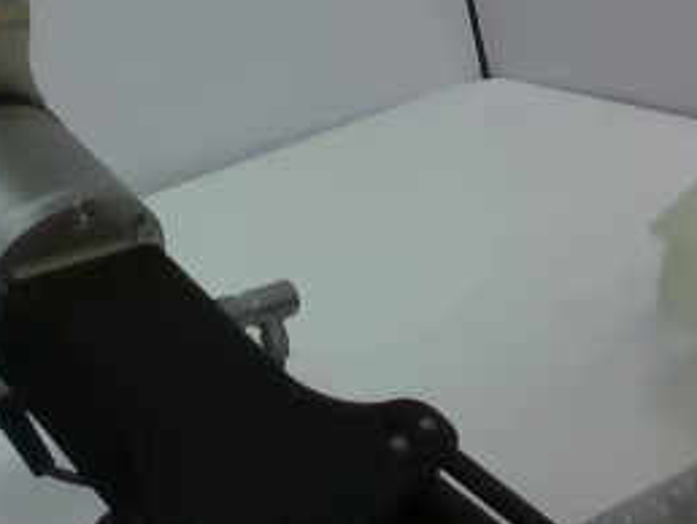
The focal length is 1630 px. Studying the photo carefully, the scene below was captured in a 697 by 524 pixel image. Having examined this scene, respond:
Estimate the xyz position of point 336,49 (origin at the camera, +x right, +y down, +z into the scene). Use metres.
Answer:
(-0.007, -0.123, 0.948)

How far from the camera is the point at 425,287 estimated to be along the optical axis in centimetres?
69.2

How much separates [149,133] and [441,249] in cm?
25.0

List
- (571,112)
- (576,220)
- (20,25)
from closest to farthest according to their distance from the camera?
1. (20,25)
2. (576,220)
3. (571,112)

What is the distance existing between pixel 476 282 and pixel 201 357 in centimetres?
34.8

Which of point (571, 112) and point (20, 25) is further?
point (571, 112)

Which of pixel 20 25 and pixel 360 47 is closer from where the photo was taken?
pixel 20 25

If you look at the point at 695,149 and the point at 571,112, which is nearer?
the point at 695,149

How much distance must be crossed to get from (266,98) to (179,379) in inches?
23.99

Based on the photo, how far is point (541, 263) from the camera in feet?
2.262

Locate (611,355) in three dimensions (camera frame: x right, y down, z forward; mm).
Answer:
(92, 33, 594)

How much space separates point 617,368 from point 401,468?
0.267 m

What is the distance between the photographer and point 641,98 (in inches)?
33.97

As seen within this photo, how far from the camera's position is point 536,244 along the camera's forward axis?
71.1 cm

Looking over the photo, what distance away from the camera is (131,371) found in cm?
34.2

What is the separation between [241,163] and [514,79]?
16.7 cm

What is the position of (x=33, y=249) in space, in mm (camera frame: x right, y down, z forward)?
(-72, -3, 371)

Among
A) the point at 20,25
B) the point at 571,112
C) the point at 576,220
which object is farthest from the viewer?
the point at 571,112

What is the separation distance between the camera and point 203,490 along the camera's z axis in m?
0.314

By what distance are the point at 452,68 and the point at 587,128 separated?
0.512ft

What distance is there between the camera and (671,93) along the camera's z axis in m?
0.841

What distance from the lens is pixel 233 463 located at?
322 millimetres

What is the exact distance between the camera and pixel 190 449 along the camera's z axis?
0.323 metres
